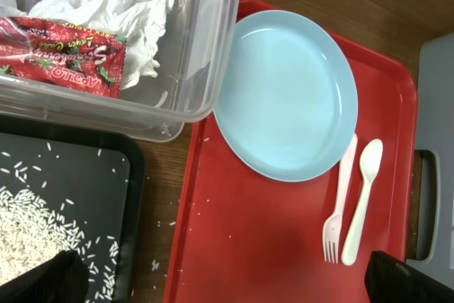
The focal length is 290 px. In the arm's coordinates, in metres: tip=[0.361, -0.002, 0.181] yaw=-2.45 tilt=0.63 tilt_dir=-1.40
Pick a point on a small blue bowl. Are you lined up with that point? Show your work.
Small blue bowl: pixel (287, 109)
Where the gripper would land if it went straight down: (154, 212)
Offset right in the picture ≈ 0.141 m
Offset up in the picture ≈ 0.113 m
Picture right, in the arm's axes = (cos(yaw), sin(yaw)) = (cos(-2.45), sin(-2.45)) = (-0.770, -0.638)
Picture up, in the arm's axes = (-sin(yaw), cos(yaw)) = (0.638, -0.770)
Move = offset right × picture right + offset up × picture up = 0.141 × (-0.770, -0.638) + 0.113 × (0.638, -0.770) = (-0.036, -0.177) m
Goal = tip + move = (0.361, -0.002) + (-0.036, -0.177) = (0.325, -0.179) m
Length of the move = √((-0.036)² + (-0.177)²) = 0.181 m
Lined up (within 0.02 m)? 0.181 ≥ 0.02, so no
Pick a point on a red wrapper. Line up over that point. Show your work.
Red wrapper: pixel (66, 55)
Where the gripper would land if it went straight down: (154, 212)
Offset right in the picture ≈ -0.076 m
Offset up in the picture ≈ 0.124 m
Picture right, in the arm's axes = (cos(yaw), sin(yaw)) = (cos(-2.45), sin(-2.45)) = (-0.770, -0.638)
Picture up, in the arm's axes = (-sin(yaw), cos(yaw)) = (0.638, -0.770)
Move = offset right × picture right + offset up × picture up = -0.076 × (-0.770, -0.638) + 0.124 × (0.638, -0.770) = (0.138, -0.047) m
Goal = tip + move = (0.361, -0.002) + (0.138, -0.047) = (0.499, -0.049) m
Length of the move = √(0.138² + (-0.047)²) = 0.146 m
Lined up already (within 0.02 m)? 0.146 ≥ 0.02, so no
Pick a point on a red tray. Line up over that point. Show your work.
Red tray: pixel (251, 275)
Where the gripper would land if it went straight down: (154, 212)
Offset right in the picture ≈ 0.100 m
Offset up in the picture ≈ -0.067 m
Picture right, in the arm's axes = (cos(yaw), sin(yaw)) = (cos(-2.45), sin(-2.45)) = (-0.770, -0.638)
Picture up, in the arm's axes = (-sin(yaw), cos(yaw)) = (0.638, -0.770)
Move = offset right × picture right + offset up × picture up = 0.100 × (-0.770, -0.638) + (-0.067) × (0.638, -0.770) = (-0.120, -0.012) m
Goal = tip + move = (0.361, -0.002) + (-0.120, -0.012) = (0.241, -0.014) m
Length of the move = √((-0.120)² + (-0.012)²) = 0.121 m
Lined up already (within 0.02 m)? 0.121 ≥ 0.02, so no
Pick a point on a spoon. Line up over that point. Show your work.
Spoon: pixel (371, 156)
Where the gripper would land if it went straight down: (154, 212)
Offset right in the picture ≈ 0.260 m
Offset up in the picture ≈ 0.065 m
Picture right, in the arm's axes = (cos(yaw), sin(yaw)) = (cos(-2.45), sin(-2.45)) = (-0.770, -0.638)
Picture up, in the arm's axes = (-sin(yaw), cos(yaw)) = (0.638, -0.770)
Move = offset right × picture right + offset up × picture up = 0.260 × (-0.770, -0.638) + 0.065 × (0.638, -0.770) = (-0.159, -0.216) m
Goal = tip + move = (0.361, -0.002) + (-0.159, -0.216) = (0.202, -0.218) m
Length of the move = √((-0.159)² + (-0.216)²) = 0.268 m
Lined up already (within 0.02 m)? 0.268 ≥ 0.02, so no
